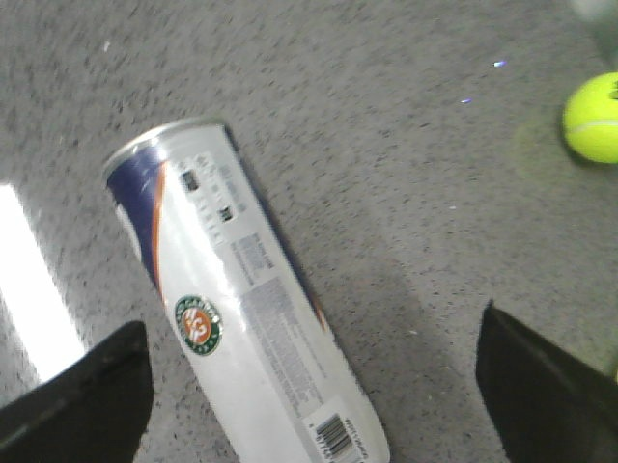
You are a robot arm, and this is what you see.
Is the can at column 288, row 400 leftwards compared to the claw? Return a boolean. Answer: true
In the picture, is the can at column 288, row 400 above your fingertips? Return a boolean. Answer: False.
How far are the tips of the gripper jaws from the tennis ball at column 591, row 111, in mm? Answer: 329 millimeters from the fingertips.
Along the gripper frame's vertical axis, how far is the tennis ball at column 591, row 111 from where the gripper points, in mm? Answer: Move the gripper 23 millimeters up.
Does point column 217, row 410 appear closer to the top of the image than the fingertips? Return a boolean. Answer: False.
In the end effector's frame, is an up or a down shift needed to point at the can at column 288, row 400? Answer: Move down.
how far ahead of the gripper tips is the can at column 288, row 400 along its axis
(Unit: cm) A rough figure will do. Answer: Estimated 8 centimeters.
